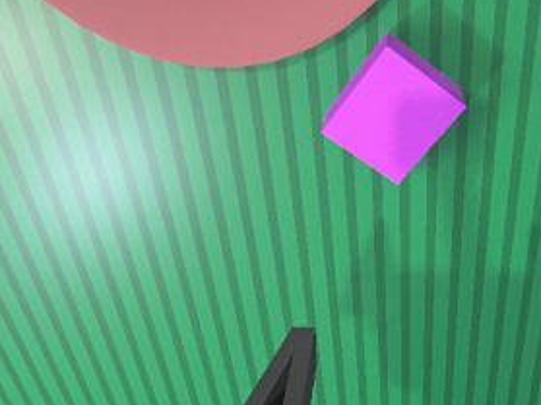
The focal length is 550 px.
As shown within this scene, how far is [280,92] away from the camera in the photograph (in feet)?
0.734

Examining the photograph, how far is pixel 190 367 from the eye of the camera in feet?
1.040

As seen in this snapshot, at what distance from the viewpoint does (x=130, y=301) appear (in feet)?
0.979

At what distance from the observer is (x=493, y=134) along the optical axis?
214 millimetres

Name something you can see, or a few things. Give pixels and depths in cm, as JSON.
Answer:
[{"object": "block", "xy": [392, 109], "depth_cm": 19.6}]

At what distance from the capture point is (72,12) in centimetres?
20.7
